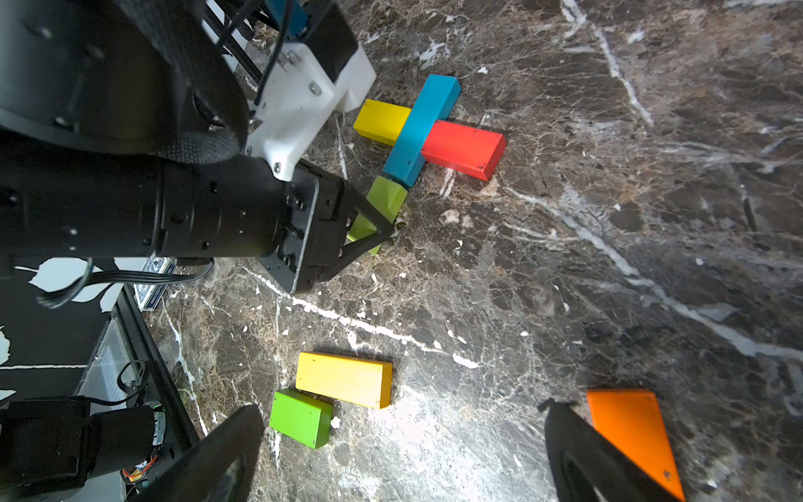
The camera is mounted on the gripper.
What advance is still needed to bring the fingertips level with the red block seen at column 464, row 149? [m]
Estimated 0.166 m.
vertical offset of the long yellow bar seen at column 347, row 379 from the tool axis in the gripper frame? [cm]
Shift 9.3 cm down.
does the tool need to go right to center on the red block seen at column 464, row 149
Yes
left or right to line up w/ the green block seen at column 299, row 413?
Looks like left.
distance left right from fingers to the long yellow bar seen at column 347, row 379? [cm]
Probably 4.2 cm to the left.
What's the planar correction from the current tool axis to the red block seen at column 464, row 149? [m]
Shift 0.049 m to the right and 0.061 m up.
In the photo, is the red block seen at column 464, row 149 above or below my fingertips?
The red block seen at column 464, row 149 appears above the fingertips in the photo.
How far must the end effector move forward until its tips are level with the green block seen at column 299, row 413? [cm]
9.8 cm or so.
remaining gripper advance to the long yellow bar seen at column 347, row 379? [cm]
About 9.8 cm along the axis.
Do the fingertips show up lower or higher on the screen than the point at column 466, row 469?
The fingertips are higher in the picture.
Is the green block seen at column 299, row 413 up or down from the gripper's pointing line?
Go down.
